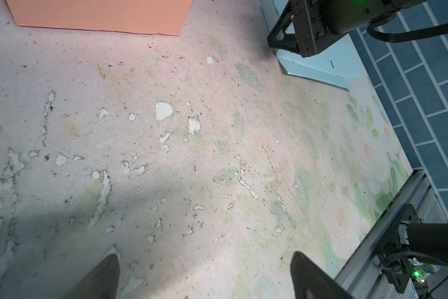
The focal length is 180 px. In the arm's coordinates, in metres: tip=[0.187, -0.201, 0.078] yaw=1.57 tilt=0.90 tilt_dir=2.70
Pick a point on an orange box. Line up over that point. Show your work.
Orange box: pixel (137, 5)
Spot straight below the gripper: (160, 246)
Gap right in the image ≈ -0.044 m
Gap up in the image ≈ 0.198 m
Image right, in the arm's axes = (cos(yaw), sin(yaw)) = (cos(1.57), sin(1.57)) = (0.001, 1.000)
Image up, in the arm's axes = (-sin(yaw), cos(yaw)) = (-1.000, 0.001)
Move = gap right · image right + gap up · image up = -0.044 · (0.001, 1.000) + 0.198 · (-1.000, 0.001) = (-0.198, -0.044) m
Target = tip + move = (0.187, -0.201) + (-0.198, -0.044) = (-0.011, -0.245) m
Length of the move = √((-0.198)² + (-0.044)²) = 0.203 m
Lined up before moving (within 0.02 m)? 0.203 ≥ 0.02, so no
